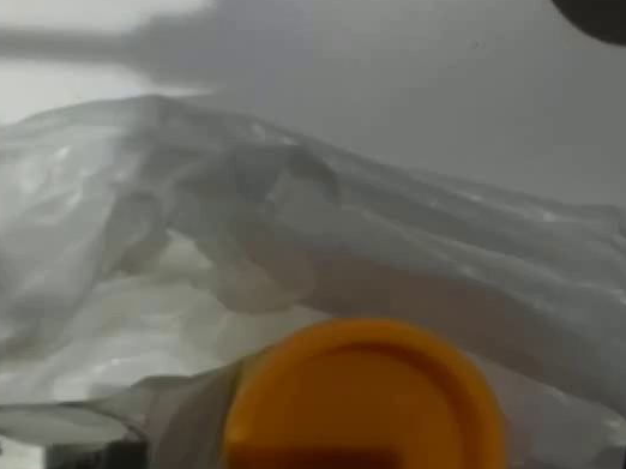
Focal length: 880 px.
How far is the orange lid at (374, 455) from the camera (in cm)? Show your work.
Actual size ~ 5.1 cm
Opposite edges: (222, 455), (505, 455)
Size in the image = 505 - 222 = 283 px
Depth = focal length * actual size / size in the image = 880 * 5.1 / 283 = 15.9 cm
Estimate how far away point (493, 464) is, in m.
0.158
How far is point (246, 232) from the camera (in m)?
0.148
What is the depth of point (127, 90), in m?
0.194
